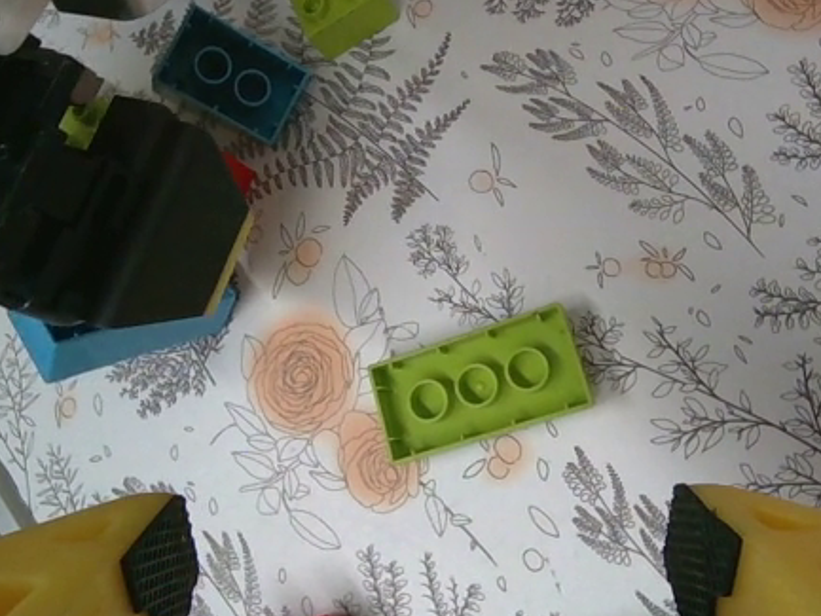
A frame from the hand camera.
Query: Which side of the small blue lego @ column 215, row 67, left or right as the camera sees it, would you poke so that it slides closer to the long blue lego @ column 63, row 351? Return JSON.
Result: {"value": "right"}
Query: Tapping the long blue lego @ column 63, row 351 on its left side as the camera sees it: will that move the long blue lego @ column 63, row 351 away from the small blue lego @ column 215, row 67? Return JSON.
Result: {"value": "no"}
